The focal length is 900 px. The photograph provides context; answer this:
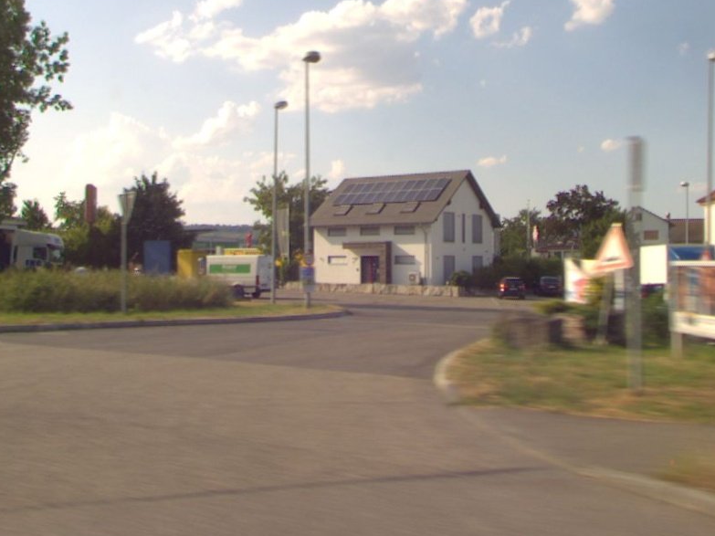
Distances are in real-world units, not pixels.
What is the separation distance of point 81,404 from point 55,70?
49197 mm

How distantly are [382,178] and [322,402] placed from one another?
225ft

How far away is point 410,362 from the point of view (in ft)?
45.1

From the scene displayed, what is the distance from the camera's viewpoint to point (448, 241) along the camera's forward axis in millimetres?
71731

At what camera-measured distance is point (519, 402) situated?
9.28m

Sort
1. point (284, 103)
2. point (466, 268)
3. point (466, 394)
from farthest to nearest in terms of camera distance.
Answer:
point (466, 268)
point (284, 103)
point (466, 394)

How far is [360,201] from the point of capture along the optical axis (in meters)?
74.9

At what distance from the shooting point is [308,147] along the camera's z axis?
29.6 meters

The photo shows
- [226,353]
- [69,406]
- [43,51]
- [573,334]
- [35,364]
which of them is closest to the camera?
[69,406]

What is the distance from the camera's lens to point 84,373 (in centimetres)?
1133

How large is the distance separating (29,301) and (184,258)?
19.6 metres

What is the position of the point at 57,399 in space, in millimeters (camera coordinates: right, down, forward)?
(-3156, 1325, 9306)

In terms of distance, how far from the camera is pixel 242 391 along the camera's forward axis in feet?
33.9

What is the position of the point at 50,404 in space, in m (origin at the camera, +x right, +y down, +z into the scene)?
(-3.09, 1.33, 8.94)

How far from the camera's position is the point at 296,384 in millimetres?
10962

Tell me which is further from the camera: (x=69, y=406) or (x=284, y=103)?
(x=284, y=103)

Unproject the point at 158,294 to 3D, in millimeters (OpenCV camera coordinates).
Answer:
(-6024, 775, 26733)

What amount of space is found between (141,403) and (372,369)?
4.28 metres

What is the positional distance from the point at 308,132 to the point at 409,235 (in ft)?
135

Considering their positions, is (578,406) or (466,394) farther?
(466,394)

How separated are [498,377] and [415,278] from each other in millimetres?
58536

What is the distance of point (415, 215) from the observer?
70164 mm

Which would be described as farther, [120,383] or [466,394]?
[120,383]
